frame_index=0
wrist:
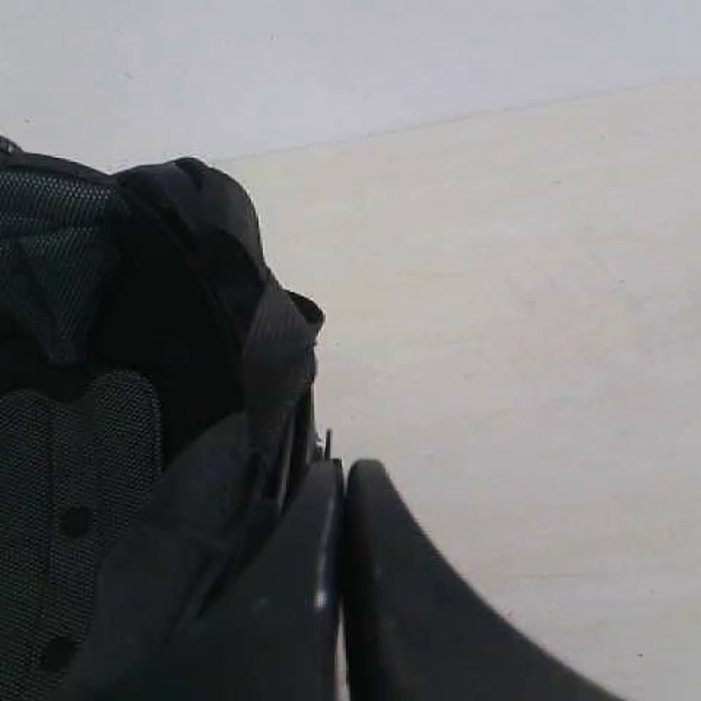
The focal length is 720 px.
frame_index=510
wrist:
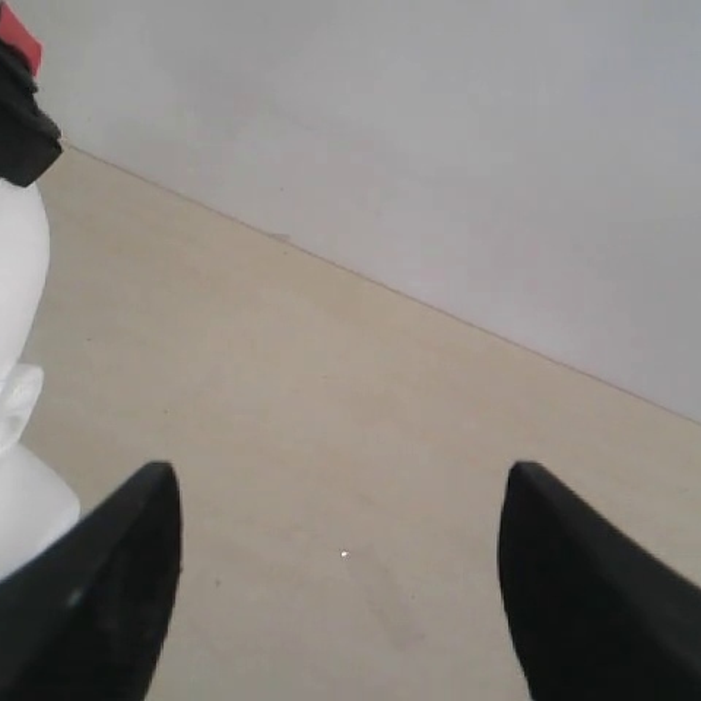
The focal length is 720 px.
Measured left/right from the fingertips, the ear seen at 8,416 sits 13.8 centimetres to the left.
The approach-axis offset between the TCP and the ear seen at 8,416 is 16.7 centimetres.
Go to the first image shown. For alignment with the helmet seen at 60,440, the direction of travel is left.
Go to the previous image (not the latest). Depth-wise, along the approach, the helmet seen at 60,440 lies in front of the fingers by 17.1 centimetres.
